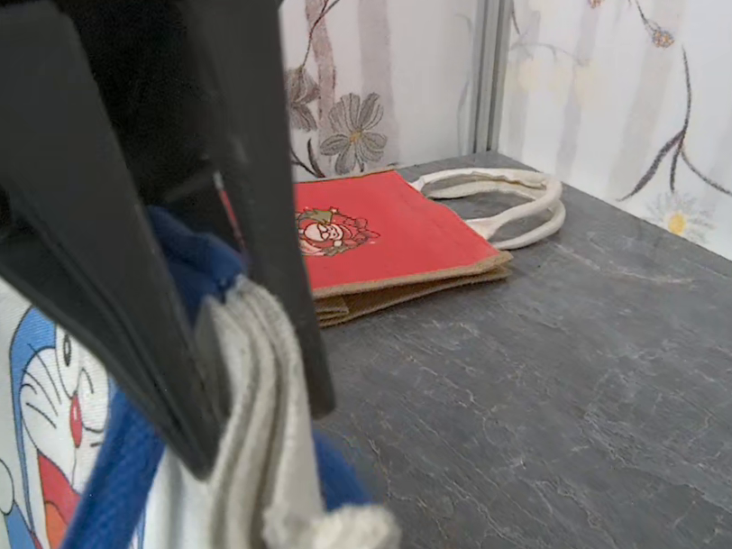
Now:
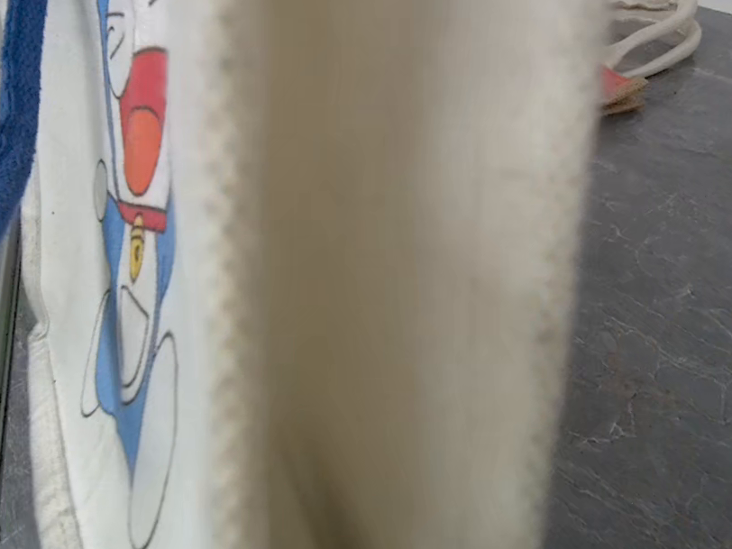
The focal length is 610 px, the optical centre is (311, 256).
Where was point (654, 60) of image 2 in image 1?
[525, 234]
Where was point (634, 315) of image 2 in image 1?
[472, 482]
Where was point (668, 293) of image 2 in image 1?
[504, 462]
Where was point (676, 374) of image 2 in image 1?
[498, 543]
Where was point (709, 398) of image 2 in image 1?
out of view
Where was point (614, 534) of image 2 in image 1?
out of view
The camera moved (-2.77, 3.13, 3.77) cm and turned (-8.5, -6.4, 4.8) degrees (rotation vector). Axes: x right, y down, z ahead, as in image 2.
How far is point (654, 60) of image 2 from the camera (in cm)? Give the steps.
Same point in image 1: (525, 234)
Lens distortion: small, but non-square pixels can throw off triangulation
Depth ≈ 53.6 cm
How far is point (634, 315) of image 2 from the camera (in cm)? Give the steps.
Same point in image 1: (472, 482)
Lens distortion: small, but non-square pixels can throw off triangulation
Depth ≈ 32.4 cm
